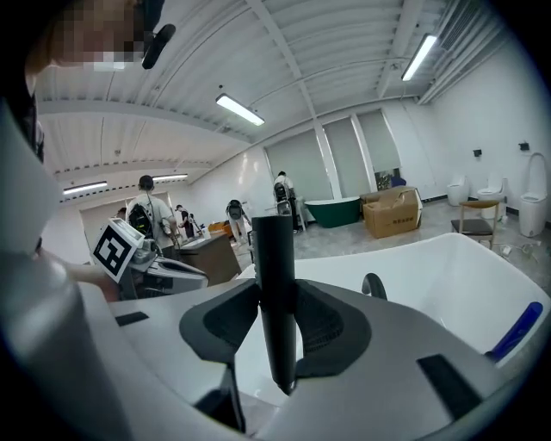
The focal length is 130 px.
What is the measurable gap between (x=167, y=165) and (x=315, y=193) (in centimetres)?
455.6

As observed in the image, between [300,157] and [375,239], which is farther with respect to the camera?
[300,157]

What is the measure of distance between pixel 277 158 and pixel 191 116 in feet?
8.39

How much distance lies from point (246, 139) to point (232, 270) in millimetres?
3501

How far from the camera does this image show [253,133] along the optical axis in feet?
11.36

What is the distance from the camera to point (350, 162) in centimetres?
299.8

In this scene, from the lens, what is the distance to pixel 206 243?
1374mm

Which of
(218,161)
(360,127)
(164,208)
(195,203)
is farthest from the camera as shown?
(195,203)

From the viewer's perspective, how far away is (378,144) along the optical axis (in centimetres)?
252.4

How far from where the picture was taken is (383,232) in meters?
1.70

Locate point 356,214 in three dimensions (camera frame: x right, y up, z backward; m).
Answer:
(1.855, 0.022, -2.703)

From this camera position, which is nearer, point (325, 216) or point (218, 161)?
point (325, 216)

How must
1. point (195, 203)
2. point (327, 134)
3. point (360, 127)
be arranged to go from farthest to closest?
point (195, 203)
point (327, 134)
point (360, 127)

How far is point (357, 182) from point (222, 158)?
443.6cm

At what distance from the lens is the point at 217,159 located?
4423mm

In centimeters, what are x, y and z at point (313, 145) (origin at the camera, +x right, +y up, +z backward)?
(105.9, 194.3, -330.0)

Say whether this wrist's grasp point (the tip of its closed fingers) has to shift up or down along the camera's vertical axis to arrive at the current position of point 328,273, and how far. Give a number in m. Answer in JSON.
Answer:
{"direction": "down", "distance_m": 0.321}

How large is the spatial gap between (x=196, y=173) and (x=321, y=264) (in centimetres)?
625.1

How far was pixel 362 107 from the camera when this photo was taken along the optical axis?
239.5 cm

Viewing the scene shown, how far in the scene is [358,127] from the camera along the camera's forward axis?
2.60 metres

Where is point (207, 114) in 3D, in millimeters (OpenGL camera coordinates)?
(-1343, 2002, -2032)

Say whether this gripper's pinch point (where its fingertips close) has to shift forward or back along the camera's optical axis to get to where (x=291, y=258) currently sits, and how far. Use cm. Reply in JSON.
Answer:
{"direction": "back", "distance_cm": 2.3}

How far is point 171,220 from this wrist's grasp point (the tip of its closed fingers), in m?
1.62

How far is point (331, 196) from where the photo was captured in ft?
11.25

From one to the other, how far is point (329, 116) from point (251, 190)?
3.23 meters

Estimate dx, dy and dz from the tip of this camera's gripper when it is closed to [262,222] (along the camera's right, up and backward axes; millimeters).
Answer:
(-1, 49, 27)

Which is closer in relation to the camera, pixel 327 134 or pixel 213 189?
pixel 327 134
